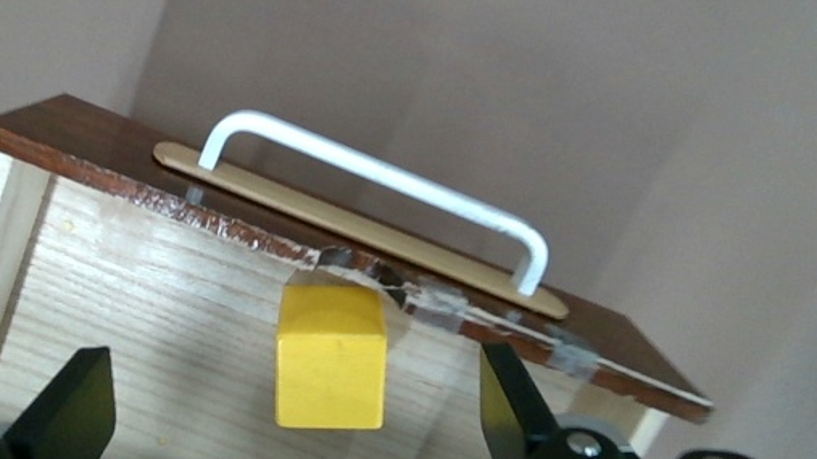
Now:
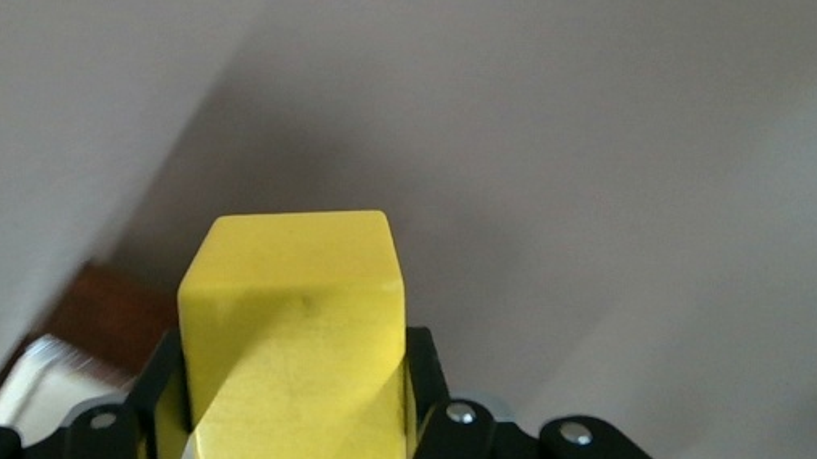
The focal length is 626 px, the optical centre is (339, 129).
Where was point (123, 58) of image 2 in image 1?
out of view
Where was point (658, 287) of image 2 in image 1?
[730, 103]
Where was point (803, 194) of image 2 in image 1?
out of view
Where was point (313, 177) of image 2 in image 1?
[310, 27]
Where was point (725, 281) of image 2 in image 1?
[814, 84]
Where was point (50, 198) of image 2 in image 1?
[47, 92]
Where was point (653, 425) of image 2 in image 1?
[756, 275]
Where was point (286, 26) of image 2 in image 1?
out of view
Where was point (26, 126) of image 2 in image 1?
[10, 17]
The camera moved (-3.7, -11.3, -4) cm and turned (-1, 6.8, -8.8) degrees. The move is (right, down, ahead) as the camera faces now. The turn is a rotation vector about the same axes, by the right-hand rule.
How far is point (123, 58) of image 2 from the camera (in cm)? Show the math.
Match in image 1: out of view, so can't triangulate
Depth ≈ 40.6 cm
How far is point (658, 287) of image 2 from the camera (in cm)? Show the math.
Match in image 1: (730, 103)
Lens distortion: small
Without the rotation = (730, 103) rotated by (1, -6.8, 8.8) degrees = (634, 145)
Shift in y = 145 − 287 = -142 px
Pixels from centre = 145 − 129 = 16 px
Depth = (focal length × move down − pixels from centre × move ahead) ÷ shift = (626 × (-11.3) − 16 × (-4)) ÷ (-142) = (-7073.8 − (-64)) ÷ (-142) = -7009.8 ÷ (-142) = 49.4 cm
